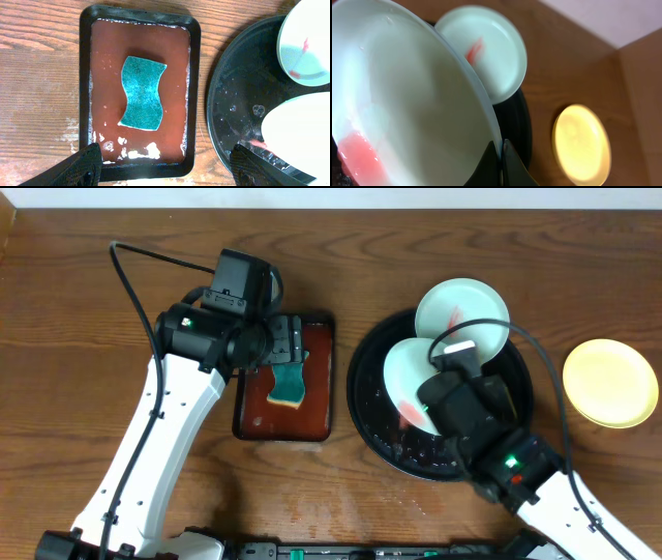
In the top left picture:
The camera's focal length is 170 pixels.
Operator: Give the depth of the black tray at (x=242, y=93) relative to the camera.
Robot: 33 cm
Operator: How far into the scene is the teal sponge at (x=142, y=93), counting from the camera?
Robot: 30 cm
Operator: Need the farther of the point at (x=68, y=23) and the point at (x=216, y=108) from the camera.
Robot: the point at (x=216, y=108)
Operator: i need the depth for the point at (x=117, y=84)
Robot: 29 cm
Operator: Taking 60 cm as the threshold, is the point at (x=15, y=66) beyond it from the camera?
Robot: no
